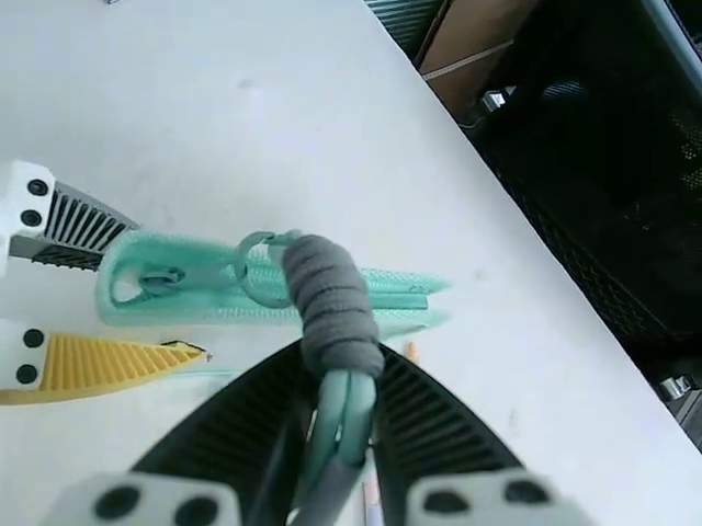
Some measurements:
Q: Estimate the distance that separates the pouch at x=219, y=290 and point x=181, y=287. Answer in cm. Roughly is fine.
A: 1 centimeter.
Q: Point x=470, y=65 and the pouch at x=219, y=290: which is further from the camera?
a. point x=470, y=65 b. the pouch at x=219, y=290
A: a
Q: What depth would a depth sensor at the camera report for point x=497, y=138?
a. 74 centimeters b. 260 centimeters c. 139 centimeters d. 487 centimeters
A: a
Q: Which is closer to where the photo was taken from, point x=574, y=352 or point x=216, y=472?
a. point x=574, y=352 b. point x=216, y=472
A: b
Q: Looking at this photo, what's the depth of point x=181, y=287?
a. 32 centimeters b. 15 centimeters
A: b
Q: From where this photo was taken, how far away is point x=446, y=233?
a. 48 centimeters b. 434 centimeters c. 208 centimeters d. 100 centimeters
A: a
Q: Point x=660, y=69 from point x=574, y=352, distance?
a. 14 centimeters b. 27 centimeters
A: b
